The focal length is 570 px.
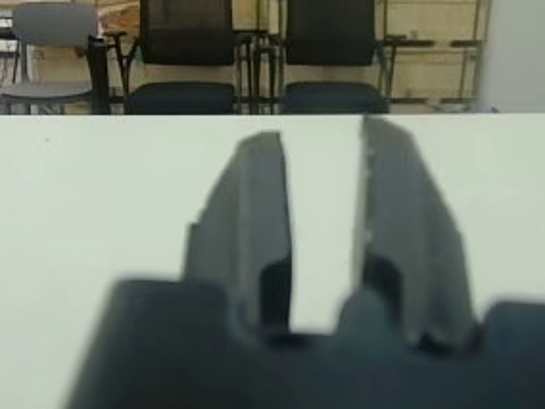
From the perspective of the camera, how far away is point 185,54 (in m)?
2.746

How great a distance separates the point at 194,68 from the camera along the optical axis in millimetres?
2811

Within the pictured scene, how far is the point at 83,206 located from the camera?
1.374 feet

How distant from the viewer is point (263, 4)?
2939mm

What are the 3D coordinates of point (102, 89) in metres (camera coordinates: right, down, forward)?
(-0.688, -0.471, 2.360)

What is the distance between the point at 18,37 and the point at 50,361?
8.515ft

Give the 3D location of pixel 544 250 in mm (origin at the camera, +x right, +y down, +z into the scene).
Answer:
(167, 28, 337)

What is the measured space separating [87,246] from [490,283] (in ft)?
0.780

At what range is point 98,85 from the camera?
235.2 centimetres

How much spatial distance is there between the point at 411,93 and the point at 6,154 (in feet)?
9.032

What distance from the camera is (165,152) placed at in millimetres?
543

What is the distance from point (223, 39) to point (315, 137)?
228.3 cm

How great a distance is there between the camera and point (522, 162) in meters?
0.506

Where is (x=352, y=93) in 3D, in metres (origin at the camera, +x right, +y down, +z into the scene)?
(0.381, -0.533, 2.669)

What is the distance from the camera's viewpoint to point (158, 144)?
566mm

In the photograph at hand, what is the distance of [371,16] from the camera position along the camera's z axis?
8.910 feet
